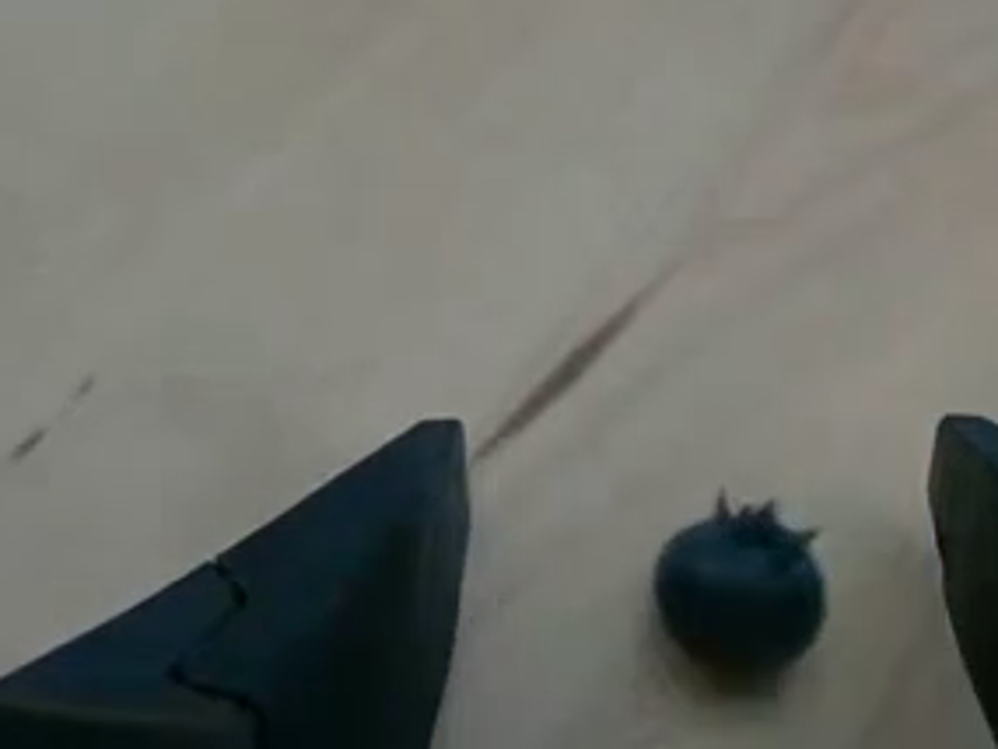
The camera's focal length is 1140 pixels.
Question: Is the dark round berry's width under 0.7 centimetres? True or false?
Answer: false

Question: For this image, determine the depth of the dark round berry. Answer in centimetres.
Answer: 11.5 centimetres

